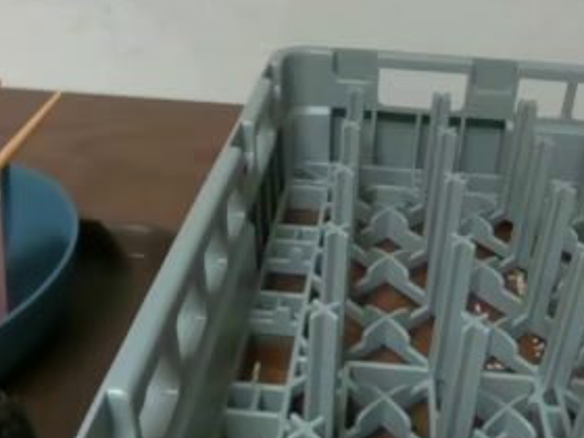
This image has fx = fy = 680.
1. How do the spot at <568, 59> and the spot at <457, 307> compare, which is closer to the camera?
spot at <457, 307>
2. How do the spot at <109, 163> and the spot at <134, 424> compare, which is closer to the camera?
spot at <134, 424>
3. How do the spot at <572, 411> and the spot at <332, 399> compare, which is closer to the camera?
spot at <332, 399>
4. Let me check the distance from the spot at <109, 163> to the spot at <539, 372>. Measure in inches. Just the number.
13.9
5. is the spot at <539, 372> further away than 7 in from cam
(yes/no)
yes
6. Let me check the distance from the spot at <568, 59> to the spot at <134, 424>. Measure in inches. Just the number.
19.5
